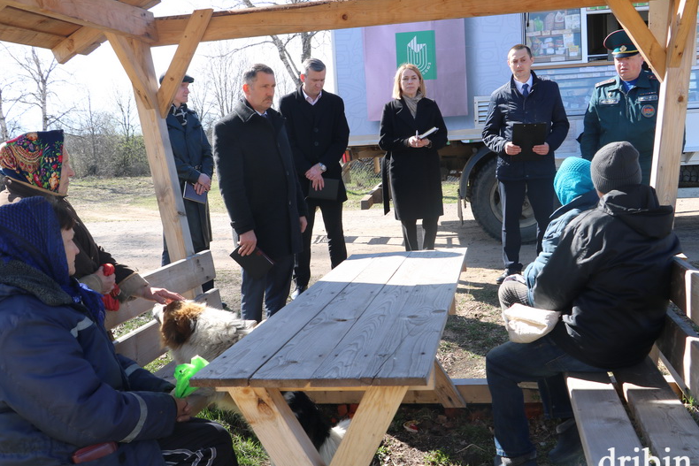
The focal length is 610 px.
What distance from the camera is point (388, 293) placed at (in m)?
3.02

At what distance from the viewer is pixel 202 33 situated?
423cm

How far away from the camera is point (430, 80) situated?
22.1ft

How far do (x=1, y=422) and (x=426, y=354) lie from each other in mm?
1280

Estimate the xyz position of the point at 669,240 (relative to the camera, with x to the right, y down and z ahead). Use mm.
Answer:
(1319, 29, 2491)

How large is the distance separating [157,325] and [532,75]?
3.62 meters

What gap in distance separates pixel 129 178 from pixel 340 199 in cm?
1955

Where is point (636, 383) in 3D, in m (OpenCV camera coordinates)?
(1.16, 0.61, 2.45)

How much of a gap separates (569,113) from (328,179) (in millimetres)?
3253

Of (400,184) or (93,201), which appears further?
(93,201)

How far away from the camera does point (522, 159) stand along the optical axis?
4.95 metres

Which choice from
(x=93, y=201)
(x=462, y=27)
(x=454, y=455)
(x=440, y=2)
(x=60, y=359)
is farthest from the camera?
(x=93, y=201)

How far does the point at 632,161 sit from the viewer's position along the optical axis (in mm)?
2385

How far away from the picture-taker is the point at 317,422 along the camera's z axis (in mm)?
2594

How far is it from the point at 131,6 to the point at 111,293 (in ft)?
7.26

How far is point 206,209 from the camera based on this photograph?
5.58 metres

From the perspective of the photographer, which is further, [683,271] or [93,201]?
[93,201]

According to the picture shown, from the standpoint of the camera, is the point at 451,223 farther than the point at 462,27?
Yes

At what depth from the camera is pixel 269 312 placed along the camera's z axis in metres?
4.07

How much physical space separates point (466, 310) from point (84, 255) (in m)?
3.10

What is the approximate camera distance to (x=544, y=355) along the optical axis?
100 inches

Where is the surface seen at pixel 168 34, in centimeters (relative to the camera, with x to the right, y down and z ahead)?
(-131, -144, 436)

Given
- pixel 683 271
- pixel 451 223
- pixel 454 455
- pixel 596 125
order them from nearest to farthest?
pixel 683 271 < pixel 454 455 < pixel 596 125 < pixel 451 223
